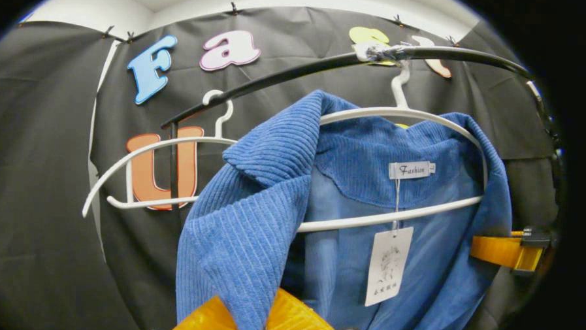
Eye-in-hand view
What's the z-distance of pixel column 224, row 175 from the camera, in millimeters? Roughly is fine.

123mm.

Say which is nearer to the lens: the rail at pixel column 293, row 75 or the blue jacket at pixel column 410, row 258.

The blue jacket.

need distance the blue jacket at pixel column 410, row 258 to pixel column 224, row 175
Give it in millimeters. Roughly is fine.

199mm.

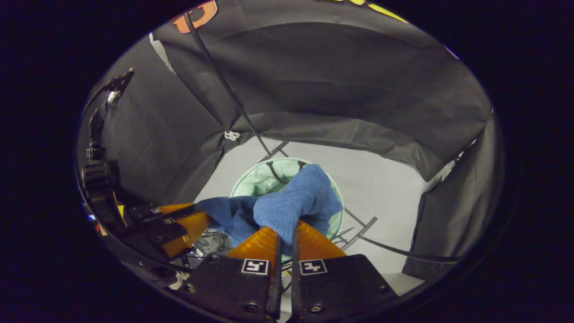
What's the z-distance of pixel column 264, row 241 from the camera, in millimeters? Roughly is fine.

100mm.

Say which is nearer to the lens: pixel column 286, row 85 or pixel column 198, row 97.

Pixel column 286, row 85.

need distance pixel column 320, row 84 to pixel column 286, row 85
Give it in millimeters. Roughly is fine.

139mm.

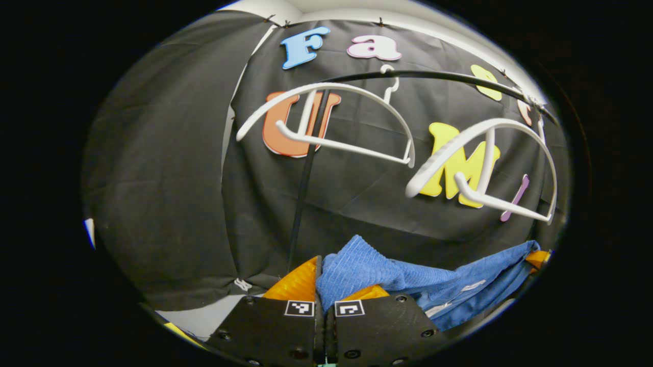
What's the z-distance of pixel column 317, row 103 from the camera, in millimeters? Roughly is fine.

507mm.

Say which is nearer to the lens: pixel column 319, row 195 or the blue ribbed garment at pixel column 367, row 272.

The blue ribbed garment at pixel column 367, row 272.

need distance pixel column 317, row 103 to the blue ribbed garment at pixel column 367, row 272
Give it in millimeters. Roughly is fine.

578mm.

